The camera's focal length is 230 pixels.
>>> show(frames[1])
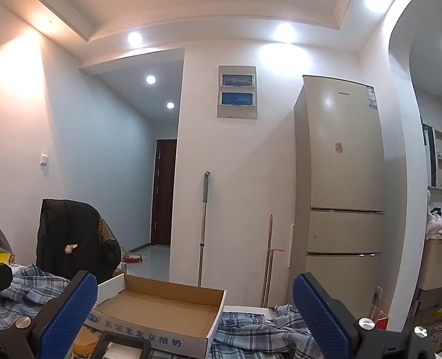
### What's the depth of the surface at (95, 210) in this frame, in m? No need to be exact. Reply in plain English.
As far as I can tell, the surface at (95, 210) is 1.4 metres from the camera.

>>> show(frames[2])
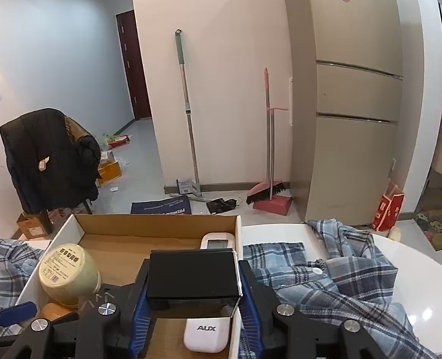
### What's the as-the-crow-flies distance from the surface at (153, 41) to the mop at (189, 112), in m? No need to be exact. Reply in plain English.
The estimated distance from the mop at (189, 112) to the surface at (153, 41) is 0.5 metres.

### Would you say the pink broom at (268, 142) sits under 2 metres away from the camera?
Yes.

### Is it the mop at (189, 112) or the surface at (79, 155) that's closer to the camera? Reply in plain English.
Of the two, the mop at (189, 112) and the surface at (79, 155), the one nearest the camera is the surface at (79, 155).

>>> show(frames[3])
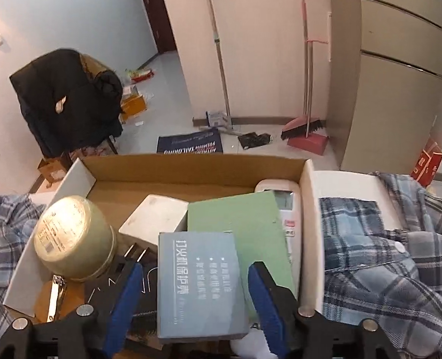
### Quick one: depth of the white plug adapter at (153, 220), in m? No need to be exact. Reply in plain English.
The camera sees the white plug adapter at (153, 220) at a depth of 0.2 metres.

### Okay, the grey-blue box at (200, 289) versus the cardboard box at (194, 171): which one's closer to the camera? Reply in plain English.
In this photo, of the grey-blue box at (200, 289) and the cardboard box at (194, 171), the one closer to the camera is the grey-blue box.

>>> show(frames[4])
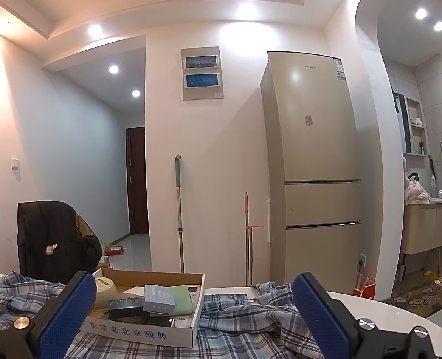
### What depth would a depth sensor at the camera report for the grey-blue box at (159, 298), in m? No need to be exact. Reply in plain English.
The camera is separated from the grey-blue box at (159, 298) by 0.3 metres.

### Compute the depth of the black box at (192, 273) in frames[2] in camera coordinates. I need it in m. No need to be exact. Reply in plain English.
The black box at (192, 273) in frames[2] appears at a camera distance of 0.1 metres.

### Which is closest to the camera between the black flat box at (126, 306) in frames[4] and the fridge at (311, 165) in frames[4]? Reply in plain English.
Comparing the black flat box at (126, 306) in frames[4] and the fridge at (311, 165) in frames[4], the smaller distance from the camera belongs to the black flat box.

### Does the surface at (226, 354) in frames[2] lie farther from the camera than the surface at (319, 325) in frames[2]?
Yes.

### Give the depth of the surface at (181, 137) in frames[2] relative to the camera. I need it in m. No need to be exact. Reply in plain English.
As far as I can tell, the surface at (181, 137) in frames[2] is 1.6 metres from the camera.

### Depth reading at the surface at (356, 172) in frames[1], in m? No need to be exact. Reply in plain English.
The surface at (356, 172) in frames[1] lies at roughly 1.2 metres from the camera.

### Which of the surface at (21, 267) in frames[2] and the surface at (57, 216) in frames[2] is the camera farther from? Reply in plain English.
Between the surface at (57, 216) in frames[2] and the surface at (21, 267) in frames[2], the one that lies farther from the camera is the surface at (57, 216) in frames[2].

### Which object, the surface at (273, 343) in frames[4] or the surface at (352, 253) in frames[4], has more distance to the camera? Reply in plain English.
Of the two, the surface at (273, 343) in frames[4] and the surface at (352, 253) in frames[4], the farther is the surface at (352, 253) in frames[4].

